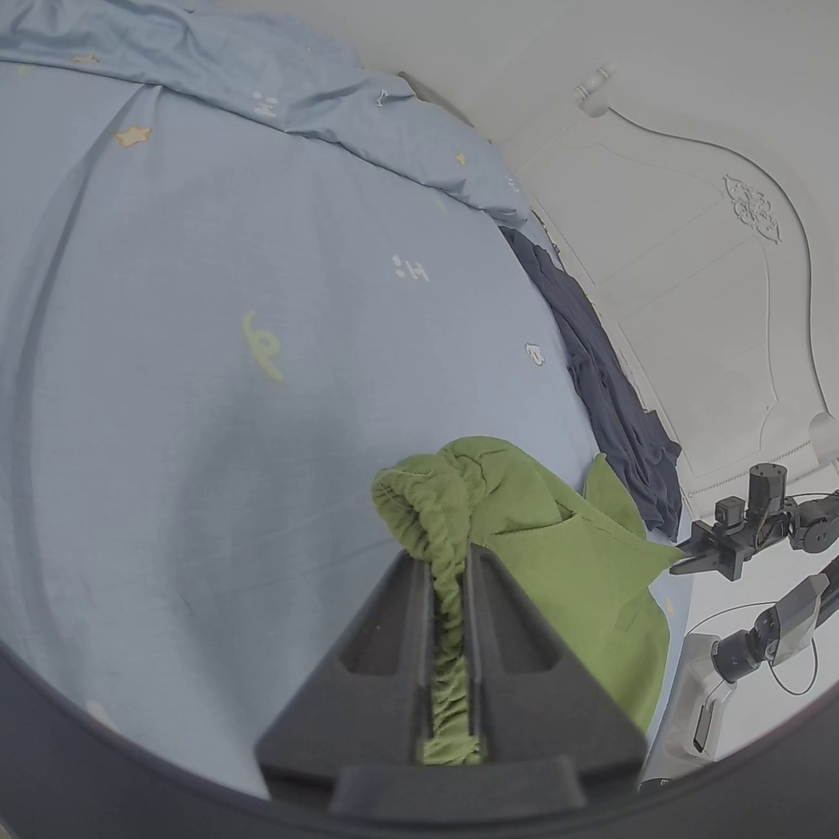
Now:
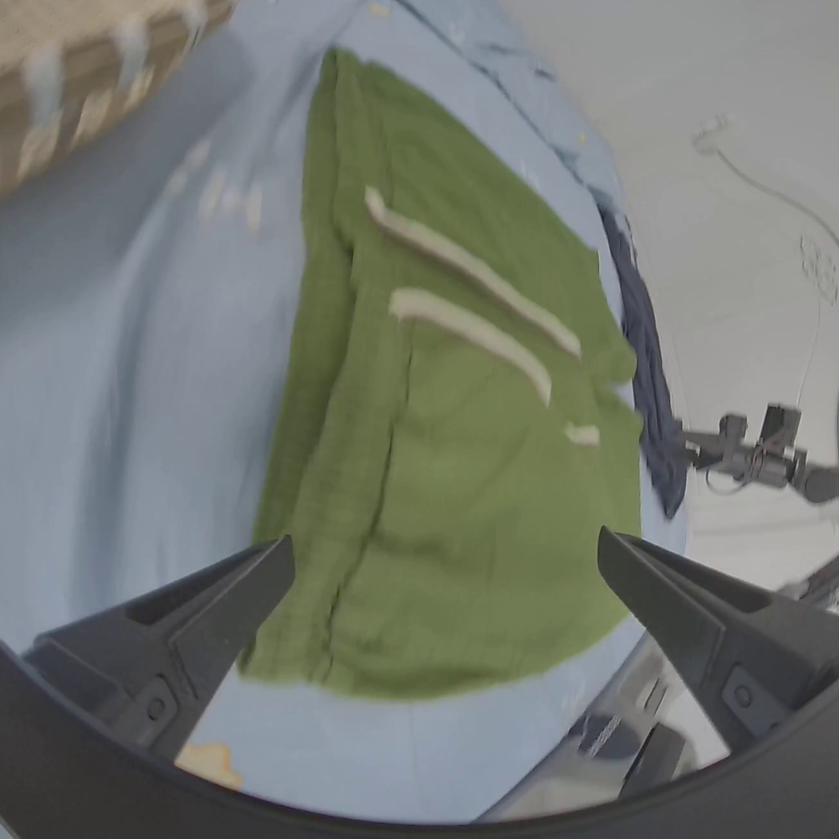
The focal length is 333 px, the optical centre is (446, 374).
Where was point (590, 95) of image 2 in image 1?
[458, 86]
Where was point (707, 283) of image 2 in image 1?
[639, 257]
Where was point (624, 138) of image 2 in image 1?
[506, 121]
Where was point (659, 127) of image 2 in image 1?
[539, 100]
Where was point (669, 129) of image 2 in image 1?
[550, 98]
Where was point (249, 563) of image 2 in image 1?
on the gripper
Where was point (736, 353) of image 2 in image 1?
[690, 324]
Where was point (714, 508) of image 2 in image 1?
[713, 483]
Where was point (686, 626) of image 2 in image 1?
on the gripper
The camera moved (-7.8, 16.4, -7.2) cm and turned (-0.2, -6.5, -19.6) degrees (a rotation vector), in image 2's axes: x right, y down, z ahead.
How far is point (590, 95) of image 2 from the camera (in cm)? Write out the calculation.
Match in image 1: (458, 86)
Lens distortion: too large to triangulate
Depth by eye ≈ 127.3 cm
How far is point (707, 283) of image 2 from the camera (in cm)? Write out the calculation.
Match in image 1: (639, 257)
Lens distortion: too large to triangulate
Depth by eye ≈ 85.0 cm
